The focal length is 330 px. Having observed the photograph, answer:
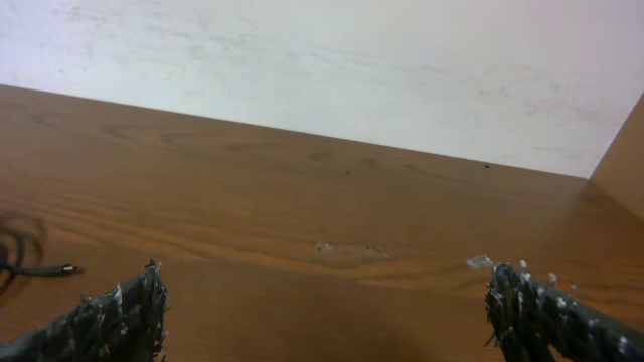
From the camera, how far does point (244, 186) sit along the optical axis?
16.86 inches

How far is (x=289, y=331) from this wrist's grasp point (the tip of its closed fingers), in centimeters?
19.1

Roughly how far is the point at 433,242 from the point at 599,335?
13.58 inches

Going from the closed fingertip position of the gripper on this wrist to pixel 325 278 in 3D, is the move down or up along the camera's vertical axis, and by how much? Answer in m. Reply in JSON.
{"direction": "down", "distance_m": 0.061}

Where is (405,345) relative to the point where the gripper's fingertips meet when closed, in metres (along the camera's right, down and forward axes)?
(0.071, 0.103, 0.174)

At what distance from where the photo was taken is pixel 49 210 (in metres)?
0.334

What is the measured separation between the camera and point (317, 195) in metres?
0.437

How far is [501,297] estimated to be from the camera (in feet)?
0.270

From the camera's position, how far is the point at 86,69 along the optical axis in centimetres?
55.9

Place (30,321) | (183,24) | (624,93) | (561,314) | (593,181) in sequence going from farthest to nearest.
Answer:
(593,181) > (624,93) > (183,24) > (30,321) > (561,314)

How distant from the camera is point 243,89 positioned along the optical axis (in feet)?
1.863

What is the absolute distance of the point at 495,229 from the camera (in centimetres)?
43.5

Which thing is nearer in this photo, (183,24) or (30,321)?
(30,321)

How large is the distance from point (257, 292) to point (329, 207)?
15.9cm

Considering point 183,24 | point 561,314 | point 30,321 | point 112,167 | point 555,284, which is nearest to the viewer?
point 561,314

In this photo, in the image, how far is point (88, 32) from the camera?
1.736 feet

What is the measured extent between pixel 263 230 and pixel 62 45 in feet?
1.628

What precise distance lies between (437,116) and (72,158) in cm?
56.0

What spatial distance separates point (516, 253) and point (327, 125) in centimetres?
35.6

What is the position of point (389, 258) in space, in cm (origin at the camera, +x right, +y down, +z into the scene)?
(7.7, 8.6, 35.5)

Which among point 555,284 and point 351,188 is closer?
point 555,284

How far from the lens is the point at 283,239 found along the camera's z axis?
353 millimetres

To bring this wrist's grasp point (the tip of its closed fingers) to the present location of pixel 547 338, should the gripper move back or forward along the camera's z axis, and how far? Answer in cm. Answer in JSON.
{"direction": "back", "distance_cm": 2.9}

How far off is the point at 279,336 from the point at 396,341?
0.098 metres

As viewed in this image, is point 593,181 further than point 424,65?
Yes

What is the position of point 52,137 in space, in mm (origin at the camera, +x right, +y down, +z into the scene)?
(-374, -60, 454)

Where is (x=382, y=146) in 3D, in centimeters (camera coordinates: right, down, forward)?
(11.9, -6.2, 61.1)
